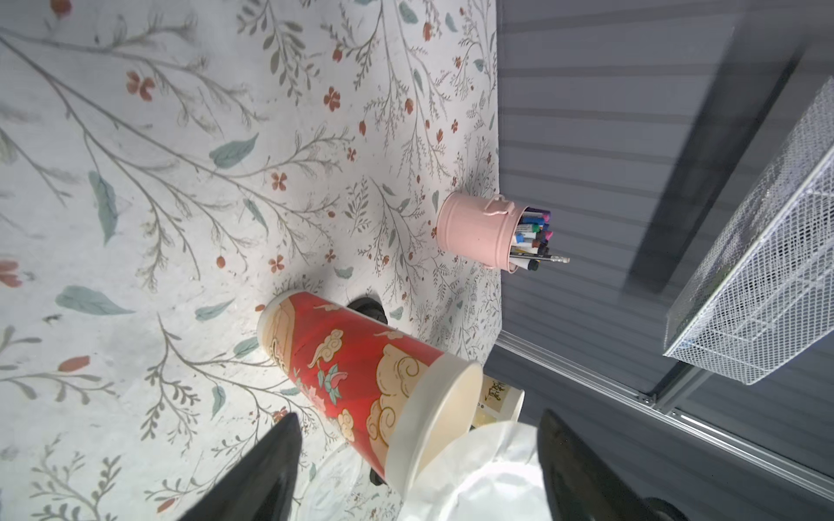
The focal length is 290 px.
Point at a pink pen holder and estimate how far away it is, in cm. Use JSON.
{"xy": [476, 221], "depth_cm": 40.6}
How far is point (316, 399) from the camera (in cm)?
19.6
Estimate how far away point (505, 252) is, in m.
0.387
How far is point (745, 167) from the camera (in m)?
0.384
